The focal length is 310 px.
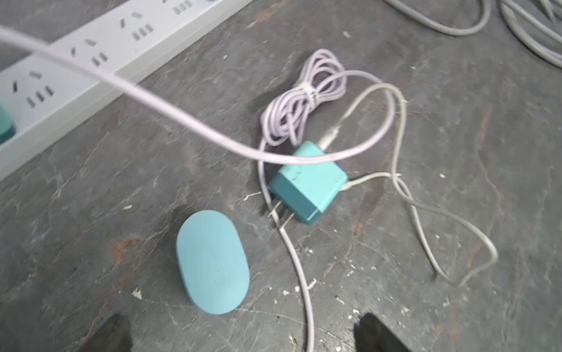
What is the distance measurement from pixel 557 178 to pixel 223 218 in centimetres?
36.4

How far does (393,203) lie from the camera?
11.31 inches

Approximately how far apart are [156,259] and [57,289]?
0.195ft

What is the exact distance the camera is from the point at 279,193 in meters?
0.231

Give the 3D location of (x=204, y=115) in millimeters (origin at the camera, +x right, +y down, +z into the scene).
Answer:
(-64, -47, 250)

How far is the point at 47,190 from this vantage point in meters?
0.192

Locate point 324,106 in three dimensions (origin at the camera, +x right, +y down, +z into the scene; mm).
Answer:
(39, -61, 296)

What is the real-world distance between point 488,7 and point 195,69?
0.404 metres

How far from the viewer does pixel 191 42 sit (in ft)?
0.852

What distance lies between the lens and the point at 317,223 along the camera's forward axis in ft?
0.840

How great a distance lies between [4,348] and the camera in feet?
0.535

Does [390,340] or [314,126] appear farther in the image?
[314,126]

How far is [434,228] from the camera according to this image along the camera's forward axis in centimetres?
29.3

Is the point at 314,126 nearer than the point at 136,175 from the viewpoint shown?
No

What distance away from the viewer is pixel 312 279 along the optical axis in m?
0.241

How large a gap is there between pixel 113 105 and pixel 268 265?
0.162 meters

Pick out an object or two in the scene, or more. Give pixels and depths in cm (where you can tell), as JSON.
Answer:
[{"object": "blue headset case", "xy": [212, 261], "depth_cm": 19.5}, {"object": "white cable", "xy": [135, 91]}]
